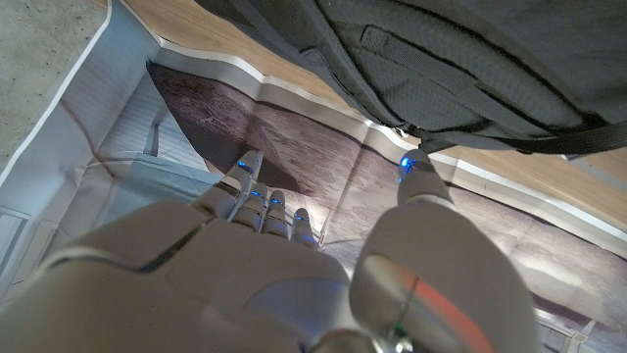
Operator: Depth reading at the backpack at (470, 69)? Use cm.
Robot: about 19.7 centimetres
Operator: The surface at (105, 182) vs the surface at (365, 42), which is nearer the lens?
Robot: the surface at (365, 42)
Operator: Please identify which of the surface at (146, 118) and the surface at (310, 65) is nearest the camera.
Robot: the surface at (310, 65)
Operator: Along the viewing direction, how far away is the surface at (463, 96)? Use cm.
Robot: about 22.3 centimetres
Operator: Let me know the depth of the surface at (170, 136). Use cm.
Robot: about 41.8 centimetres
Operator: camera to the surface at (138, 187) distance pls
Use cm.
Robot: about 41.1 centimetres
Operator: Kindly provide the distance between the backpack at (470, 69) and the surface at (105, 182). Use cm.
Robot: about 57.8 centimetres
